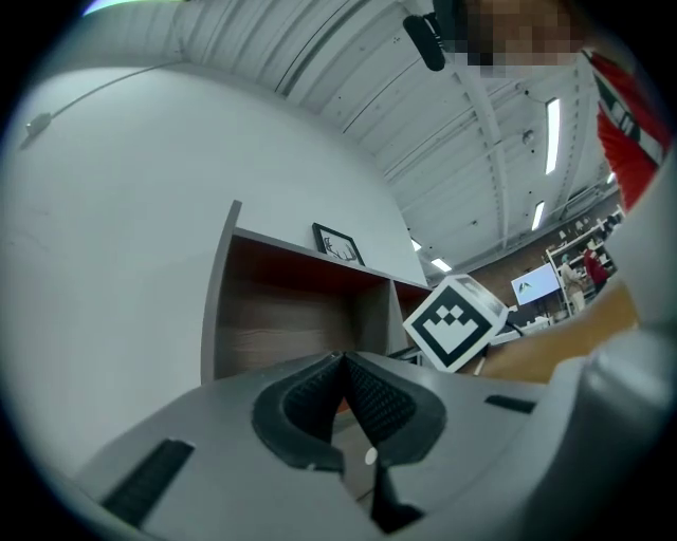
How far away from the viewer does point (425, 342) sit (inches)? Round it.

5

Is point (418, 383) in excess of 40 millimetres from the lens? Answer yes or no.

yes

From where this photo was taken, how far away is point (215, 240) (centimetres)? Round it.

27

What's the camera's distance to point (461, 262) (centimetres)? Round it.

444

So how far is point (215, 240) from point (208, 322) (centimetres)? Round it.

23

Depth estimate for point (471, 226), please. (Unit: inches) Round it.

109

